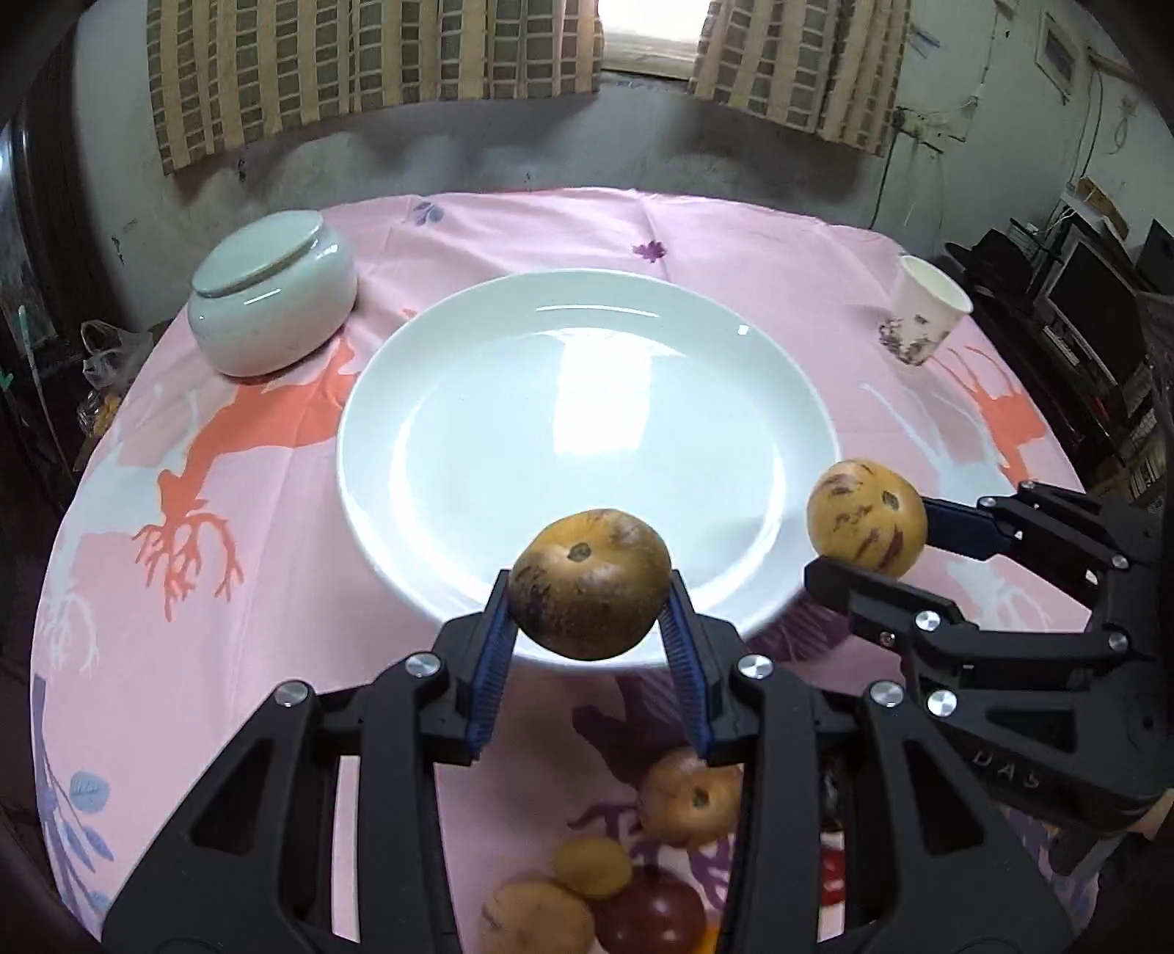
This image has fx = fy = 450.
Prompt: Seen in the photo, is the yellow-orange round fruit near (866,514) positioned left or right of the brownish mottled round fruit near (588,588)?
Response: right

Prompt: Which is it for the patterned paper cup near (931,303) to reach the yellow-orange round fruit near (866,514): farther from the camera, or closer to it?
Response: closer

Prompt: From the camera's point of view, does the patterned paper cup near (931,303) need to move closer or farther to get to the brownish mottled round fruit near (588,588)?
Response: closer

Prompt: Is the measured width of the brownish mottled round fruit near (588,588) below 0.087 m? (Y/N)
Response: Y

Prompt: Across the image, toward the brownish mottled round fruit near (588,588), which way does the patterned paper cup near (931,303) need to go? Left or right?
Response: left

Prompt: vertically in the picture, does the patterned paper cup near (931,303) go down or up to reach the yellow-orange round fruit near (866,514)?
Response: down

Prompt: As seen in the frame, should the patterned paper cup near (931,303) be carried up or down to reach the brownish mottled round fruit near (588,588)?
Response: down

